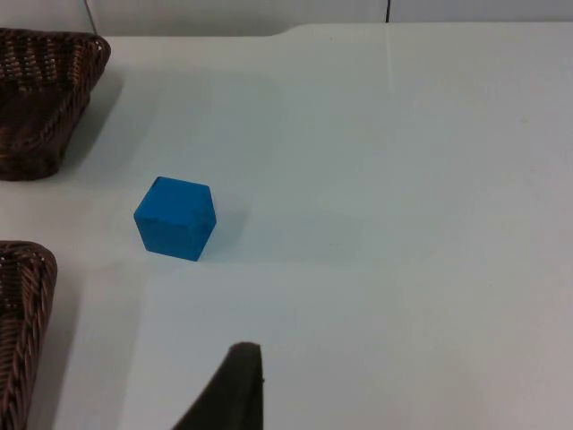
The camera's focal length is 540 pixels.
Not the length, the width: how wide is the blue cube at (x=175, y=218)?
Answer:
0.073 m
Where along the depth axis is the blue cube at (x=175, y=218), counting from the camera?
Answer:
0.449 m
